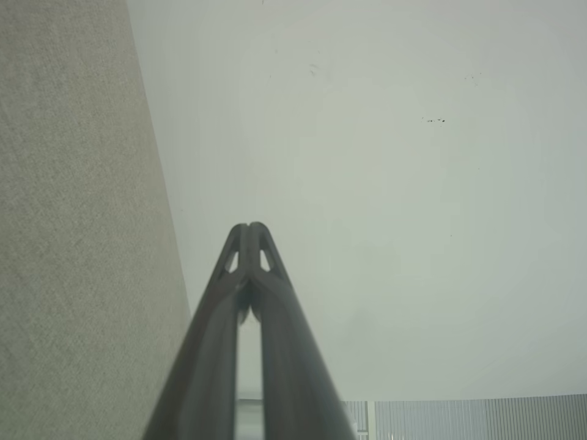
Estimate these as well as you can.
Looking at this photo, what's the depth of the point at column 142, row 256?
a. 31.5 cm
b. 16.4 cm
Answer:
a.
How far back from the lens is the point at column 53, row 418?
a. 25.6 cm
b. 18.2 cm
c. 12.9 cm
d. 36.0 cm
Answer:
b.
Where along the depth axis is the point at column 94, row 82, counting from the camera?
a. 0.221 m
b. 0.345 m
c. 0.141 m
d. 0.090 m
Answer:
a.
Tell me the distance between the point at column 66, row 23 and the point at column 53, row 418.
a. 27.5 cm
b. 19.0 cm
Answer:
a.
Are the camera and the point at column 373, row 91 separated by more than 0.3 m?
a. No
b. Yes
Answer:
b.
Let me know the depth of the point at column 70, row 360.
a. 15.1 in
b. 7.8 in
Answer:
b.
